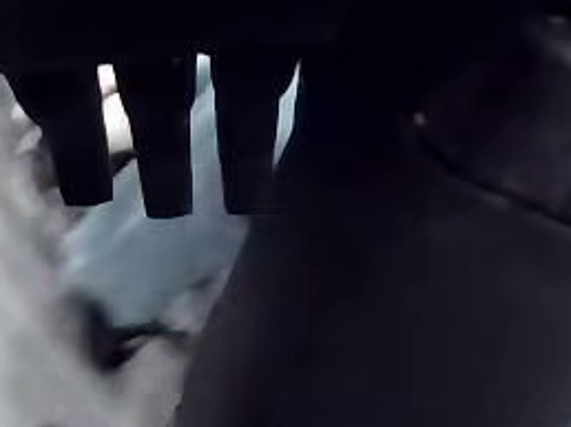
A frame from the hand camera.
[request] depth from camera for the spot at pixel (56,113)
Give it in millimeters. Answer in JSON.
[reply] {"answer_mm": 110}
[request] Tell me how far into the scene the spot at pixel (78,290) sits, measured from the camera. Give it in millimeters. Answer in JSON.
[reply] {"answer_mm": 905}
[request] Find the depth of the spot at pixel (237,259). Give it in millimeters. Answer in JSON.
[reply] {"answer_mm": 67}
[request] Let me know the depth of the spot at pixel (240,118). Give it in millimeters. Answer in JSON.
[reply] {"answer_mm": 121}
[request] Tell me how far it is between the spot at pixel (237,259) and the spot at pixel (240,118). Give it in millimeters. Answer in JSON.
[reply] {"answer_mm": 58}
[request] Nearer to camera: the spot at pixel (160,175), or the spot at pixel (339,381)? Answer in JSON.
[reply] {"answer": "spot at pixel (339,381)"}
